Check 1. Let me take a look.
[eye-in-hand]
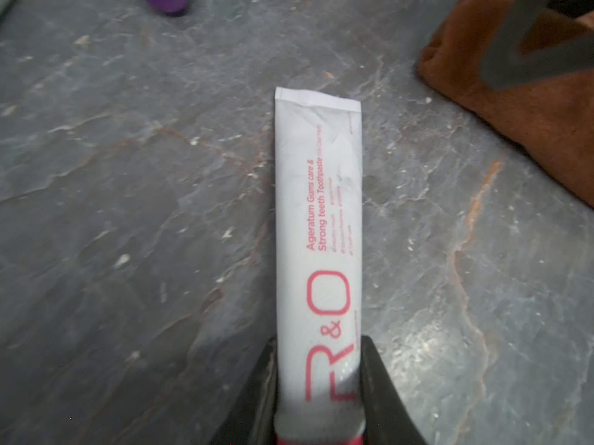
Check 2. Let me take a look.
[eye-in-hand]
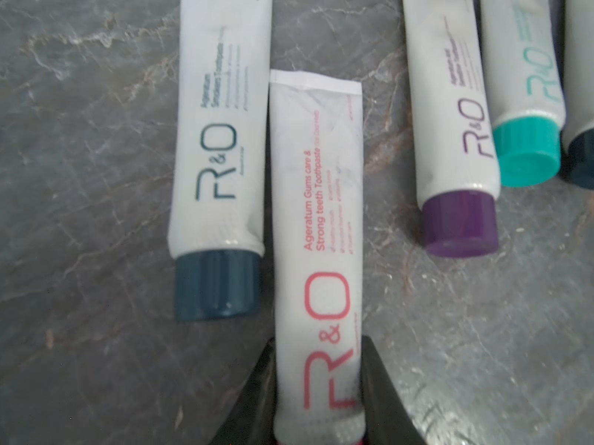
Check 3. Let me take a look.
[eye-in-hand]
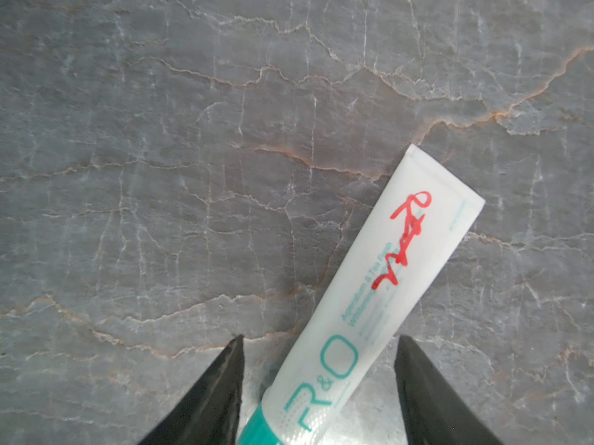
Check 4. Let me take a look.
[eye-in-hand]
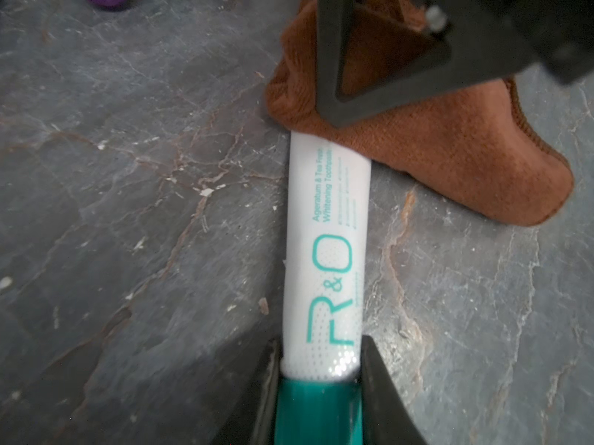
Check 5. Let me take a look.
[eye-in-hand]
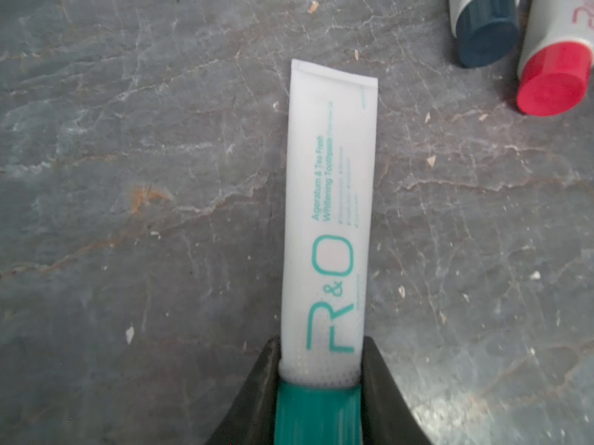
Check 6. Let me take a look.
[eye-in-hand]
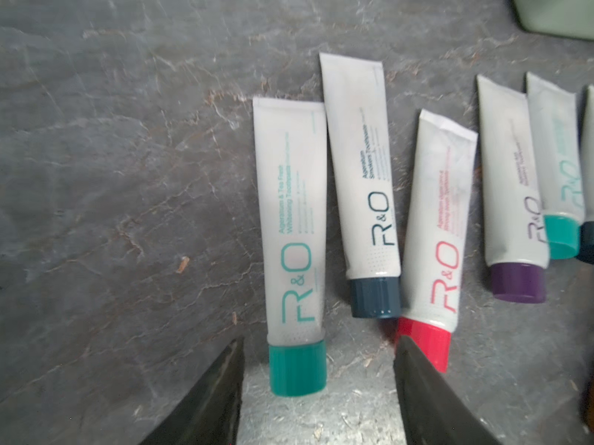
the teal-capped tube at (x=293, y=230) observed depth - 5.1 inches
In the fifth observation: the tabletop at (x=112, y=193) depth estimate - 5.1 inches
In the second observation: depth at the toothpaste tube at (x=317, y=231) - 3.3 inches
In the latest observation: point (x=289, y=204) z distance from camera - 5.4 inches
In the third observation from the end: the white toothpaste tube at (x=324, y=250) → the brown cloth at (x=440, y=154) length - 2.8 inches
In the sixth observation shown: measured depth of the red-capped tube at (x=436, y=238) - 5.5 inches
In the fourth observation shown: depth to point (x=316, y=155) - 4.4 inches
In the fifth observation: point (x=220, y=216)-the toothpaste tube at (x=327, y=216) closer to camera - the toothpaste tube at (x=327, y=216)
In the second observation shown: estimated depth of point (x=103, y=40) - 5.1 inches
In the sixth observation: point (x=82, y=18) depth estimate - 6.4 inches
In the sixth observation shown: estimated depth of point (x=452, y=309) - 5.0 inches
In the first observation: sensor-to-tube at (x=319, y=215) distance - 3.8 inches
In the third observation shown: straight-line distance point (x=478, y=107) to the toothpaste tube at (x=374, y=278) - 4.3 inches
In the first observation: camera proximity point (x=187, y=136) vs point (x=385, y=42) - point (x=187, y=136)
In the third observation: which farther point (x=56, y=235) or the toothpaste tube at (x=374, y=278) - point (x=56, y=235)
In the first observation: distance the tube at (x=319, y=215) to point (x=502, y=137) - 5.6 inches
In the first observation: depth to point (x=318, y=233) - 3.7 inches
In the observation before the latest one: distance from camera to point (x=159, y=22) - 5.7 inches
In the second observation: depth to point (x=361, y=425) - 2.8 inches
